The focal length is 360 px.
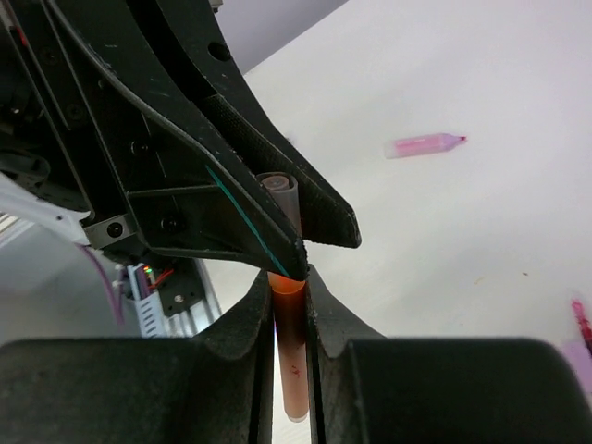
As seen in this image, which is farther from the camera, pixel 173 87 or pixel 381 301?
pixel 381 301

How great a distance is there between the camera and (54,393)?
32mm

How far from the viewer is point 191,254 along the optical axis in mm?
128

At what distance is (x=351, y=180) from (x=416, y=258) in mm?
141

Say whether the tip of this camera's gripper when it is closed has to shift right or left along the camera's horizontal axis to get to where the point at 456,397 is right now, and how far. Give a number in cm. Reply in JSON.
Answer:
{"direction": "right", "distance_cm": 1.6}

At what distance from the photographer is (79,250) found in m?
0.658

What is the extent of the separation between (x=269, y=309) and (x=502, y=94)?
1.635 feet

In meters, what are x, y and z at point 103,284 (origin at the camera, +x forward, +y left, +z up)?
(0.604, 0.322, -0.104)

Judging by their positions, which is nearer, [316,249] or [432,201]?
[432,201]

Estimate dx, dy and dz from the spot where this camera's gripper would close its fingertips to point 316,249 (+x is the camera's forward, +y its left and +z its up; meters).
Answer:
(0.336, -0.032, -0.014)

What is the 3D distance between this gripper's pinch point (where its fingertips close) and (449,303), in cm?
31.4

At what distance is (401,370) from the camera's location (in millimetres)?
33

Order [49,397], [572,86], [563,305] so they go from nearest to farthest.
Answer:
[49,397]
[563,305]
[572,86]

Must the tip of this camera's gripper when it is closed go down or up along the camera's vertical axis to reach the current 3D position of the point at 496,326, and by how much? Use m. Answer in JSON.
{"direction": "down", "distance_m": 0.088}

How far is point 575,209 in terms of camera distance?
0.389 m

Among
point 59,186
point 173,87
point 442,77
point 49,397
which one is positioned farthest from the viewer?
point 442,77

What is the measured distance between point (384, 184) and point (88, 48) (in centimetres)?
42.0

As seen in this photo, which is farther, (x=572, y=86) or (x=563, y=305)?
(x=572, y=86)

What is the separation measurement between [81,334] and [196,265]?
0.234 m

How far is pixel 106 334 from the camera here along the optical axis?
563 millimetres

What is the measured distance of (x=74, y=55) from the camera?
11.5 centimetres

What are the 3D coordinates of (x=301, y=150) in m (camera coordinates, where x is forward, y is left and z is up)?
(0.556, -0.011, 0.112)

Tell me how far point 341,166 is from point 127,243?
0.996ft

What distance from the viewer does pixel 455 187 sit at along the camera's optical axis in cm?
44.6

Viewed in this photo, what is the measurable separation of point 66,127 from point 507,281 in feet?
1.368

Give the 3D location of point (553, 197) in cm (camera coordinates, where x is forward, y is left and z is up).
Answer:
(40.1, -29.1, 2.9)

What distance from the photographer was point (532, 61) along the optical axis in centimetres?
47.2
